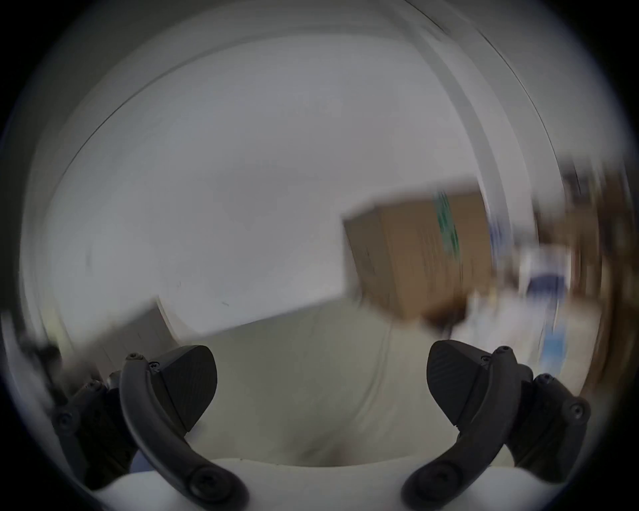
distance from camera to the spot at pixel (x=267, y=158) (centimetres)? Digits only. 111.2
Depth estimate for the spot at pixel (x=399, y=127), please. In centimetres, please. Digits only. 115.2
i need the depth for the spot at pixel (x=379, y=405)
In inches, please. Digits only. 13.3
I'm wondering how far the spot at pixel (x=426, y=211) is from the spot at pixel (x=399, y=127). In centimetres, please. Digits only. 102.7
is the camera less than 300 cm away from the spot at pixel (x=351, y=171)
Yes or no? Yes.
